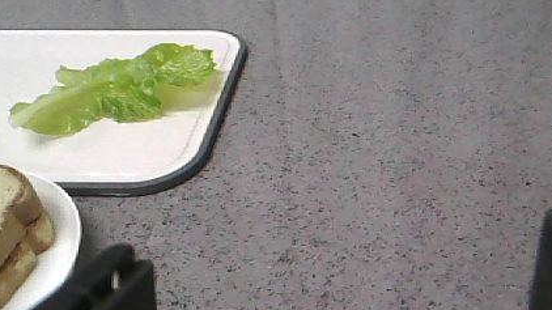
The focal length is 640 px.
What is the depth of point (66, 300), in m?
0.092
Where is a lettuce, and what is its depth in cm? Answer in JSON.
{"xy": [119, 90], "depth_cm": 50.4}
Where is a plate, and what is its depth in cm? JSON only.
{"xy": [56, 262], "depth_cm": 36.1}
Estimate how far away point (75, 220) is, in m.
0.376
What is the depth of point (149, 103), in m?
0.495
